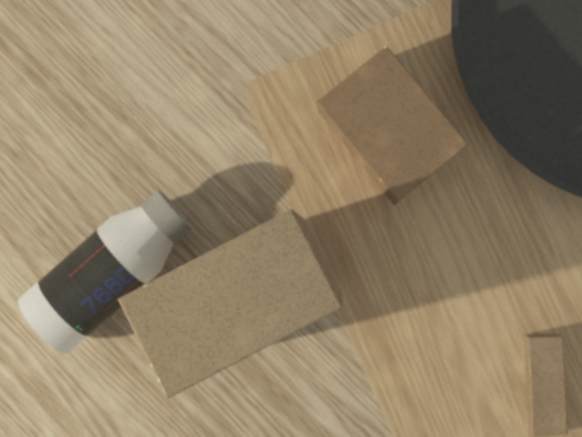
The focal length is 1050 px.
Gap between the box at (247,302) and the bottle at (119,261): 1.0 centimeters
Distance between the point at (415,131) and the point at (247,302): 16.8 centimeters
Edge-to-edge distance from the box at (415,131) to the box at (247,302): 4.6 centimeters
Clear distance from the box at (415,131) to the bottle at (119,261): 10.0 centimeters
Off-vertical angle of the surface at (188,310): 90°
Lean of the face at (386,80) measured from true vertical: 90°
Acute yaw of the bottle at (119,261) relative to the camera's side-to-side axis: 42°
